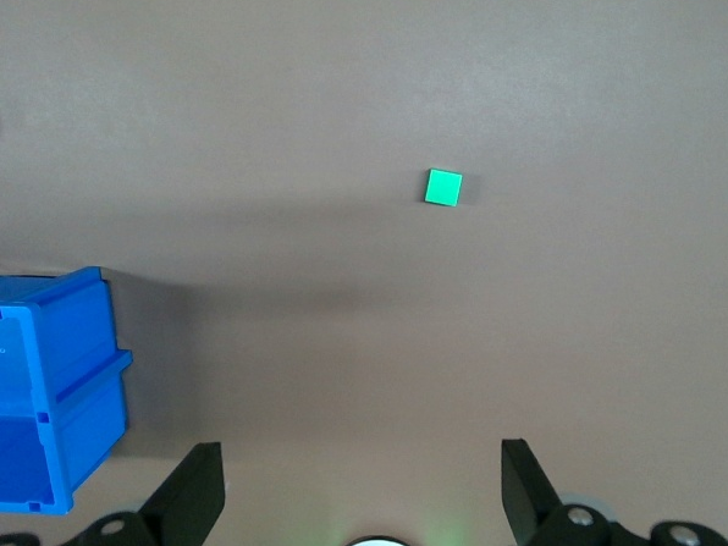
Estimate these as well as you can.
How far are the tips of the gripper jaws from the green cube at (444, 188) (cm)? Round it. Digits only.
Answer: 40
